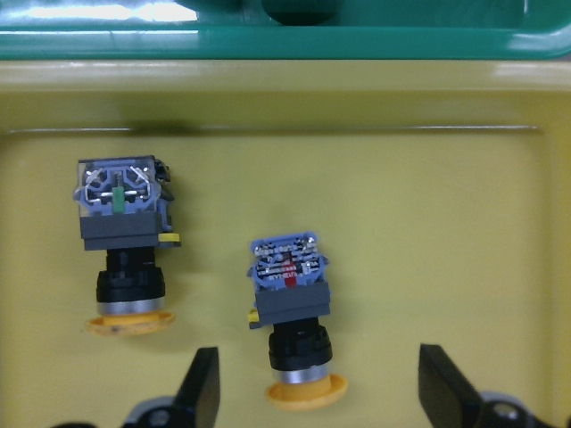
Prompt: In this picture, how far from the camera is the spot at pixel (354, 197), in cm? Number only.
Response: 21.1

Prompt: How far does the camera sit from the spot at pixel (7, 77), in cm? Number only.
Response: 17.4

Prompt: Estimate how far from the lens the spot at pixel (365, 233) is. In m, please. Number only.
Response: 0.212

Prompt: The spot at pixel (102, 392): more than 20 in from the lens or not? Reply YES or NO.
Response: NO

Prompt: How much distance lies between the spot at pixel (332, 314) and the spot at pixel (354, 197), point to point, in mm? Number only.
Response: 61

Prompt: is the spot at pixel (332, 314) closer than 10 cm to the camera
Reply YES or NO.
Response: NO

